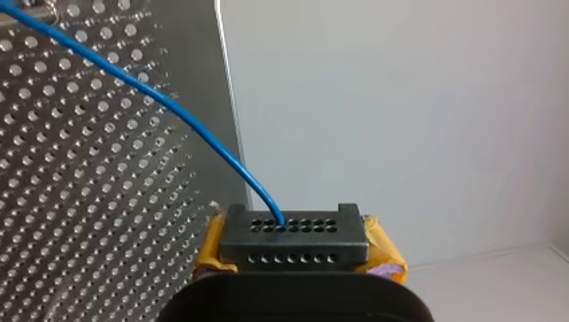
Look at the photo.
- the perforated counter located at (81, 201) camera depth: 403 mm
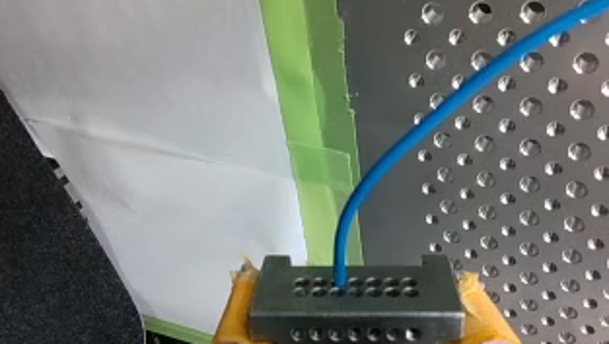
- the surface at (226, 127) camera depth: 350 mm
